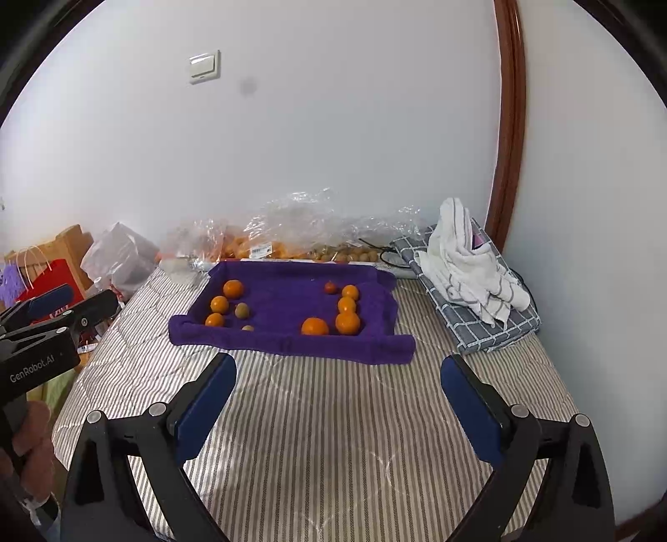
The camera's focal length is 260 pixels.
<question>Of pixel (267, 299) and pixel (252, 162), which lies nearer to the camera? Answer in JSON.</question>
<answer>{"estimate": "pixel (267, 299)"}</answer>
<question>Can you measure pixel (440, 267) to pixel (267, 299)? I need it in millimeters. Answer in JSON.</question>
<answer>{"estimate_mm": 337}</answer>
<question>Depth reading at pixel (307, 237)? I need it in millimeters. Answer in JSON.</question>
<answer>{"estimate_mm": 595}</answer>
<question>Depth reading at pixel (372, 121)? I need it in millimeters. Answer in JSON.</question>
<answer>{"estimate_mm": 526}</answer>
<question>How far from the camera would you say pixel (440, 267) is? I need it in millimeters. Answer in JSON.</question>
<answer>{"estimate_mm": 462}</answer>
<question>What distance is there between pixel (307, 237) and pixel (194, 472)? I need it in millimeters. Answer in JSON.</question>
<answer>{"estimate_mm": 522}</answer>
<question>From where this photo was taken, how far away is pixel (431, 477)? I need it in millimeters. Answer in JSON.</question>
<answer>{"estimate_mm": 220}</answer>
<question>Give me the depth of pixel (194, 472). I need it in millimeters. Answer in JSON.</question>
<answer>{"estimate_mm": 208}</answer>
